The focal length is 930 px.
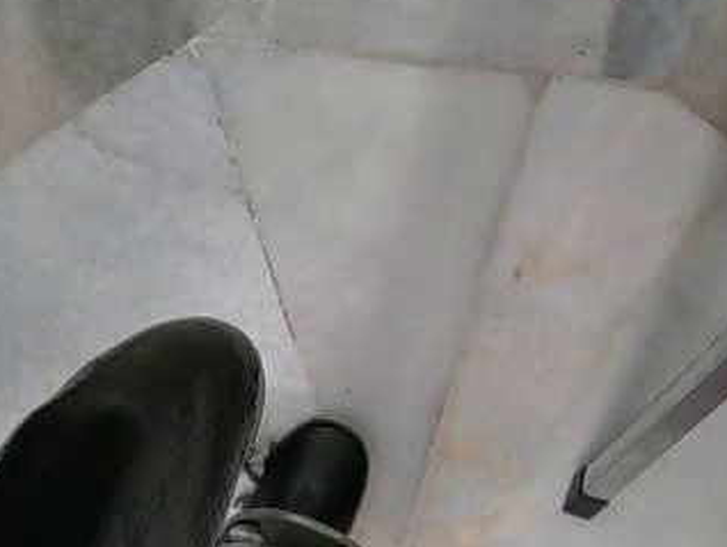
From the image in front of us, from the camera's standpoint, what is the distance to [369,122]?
2.133 feet

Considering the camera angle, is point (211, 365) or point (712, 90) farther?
point (712, 90)

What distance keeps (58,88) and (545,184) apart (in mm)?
340

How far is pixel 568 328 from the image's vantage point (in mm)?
647

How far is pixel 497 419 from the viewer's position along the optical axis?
0.647 meters

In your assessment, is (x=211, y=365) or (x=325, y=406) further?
(x=325, y=406)

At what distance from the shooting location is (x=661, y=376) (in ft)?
2.116

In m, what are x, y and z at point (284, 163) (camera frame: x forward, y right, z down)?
(0.651, -0.053, -0.074)

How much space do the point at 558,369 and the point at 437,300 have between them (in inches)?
3.92

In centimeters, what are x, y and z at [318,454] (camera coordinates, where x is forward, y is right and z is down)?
(62.1, -2.9, 12.3)

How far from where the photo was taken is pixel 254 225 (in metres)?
0.651

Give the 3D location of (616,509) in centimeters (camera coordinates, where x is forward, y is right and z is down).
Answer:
(64.5, 18.4, 17.1)

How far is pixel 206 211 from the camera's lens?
25.65 inches

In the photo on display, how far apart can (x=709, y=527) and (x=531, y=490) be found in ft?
0.442

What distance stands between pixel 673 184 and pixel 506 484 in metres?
0.244

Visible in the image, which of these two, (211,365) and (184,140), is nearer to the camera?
(211,365)

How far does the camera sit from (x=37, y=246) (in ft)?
2.145

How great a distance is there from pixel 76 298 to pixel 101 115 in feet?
0.415

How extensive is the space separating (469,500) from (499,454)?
0.129 feet

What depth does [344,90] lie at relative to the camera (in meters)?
0.650

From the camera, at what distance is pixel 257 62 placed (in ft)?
2.137
